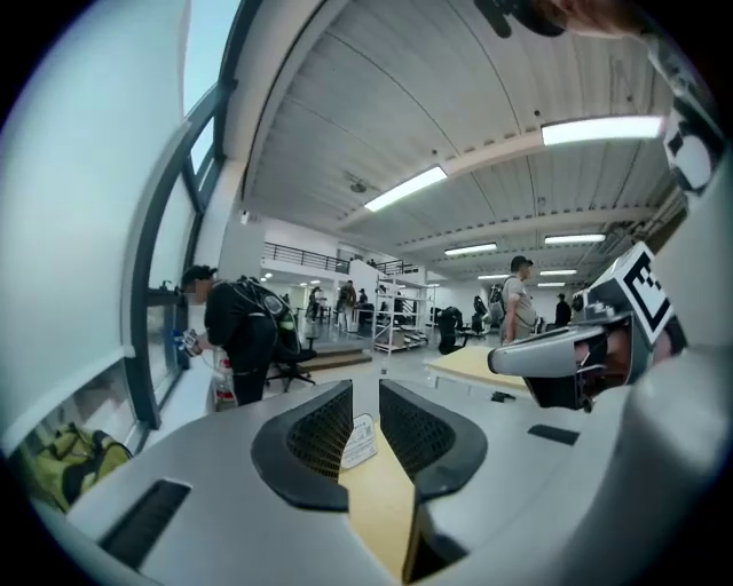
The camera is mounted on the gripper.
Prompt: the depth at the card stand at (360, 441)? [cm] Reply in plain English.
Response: The estimated depth of the card stand at (360, 441) from the camera is 36.1 centimeters.

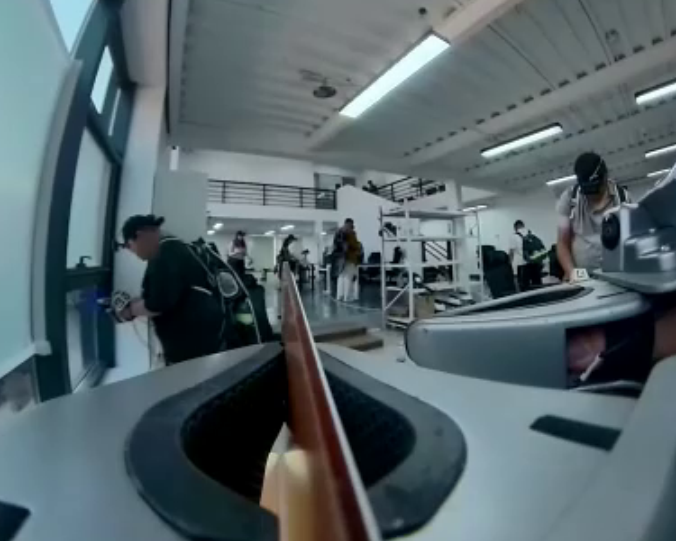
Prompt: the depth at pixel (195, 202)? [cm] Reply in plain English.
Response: The estimated depth of pixel (195, 202) from the camera is 182.7 centimeters.

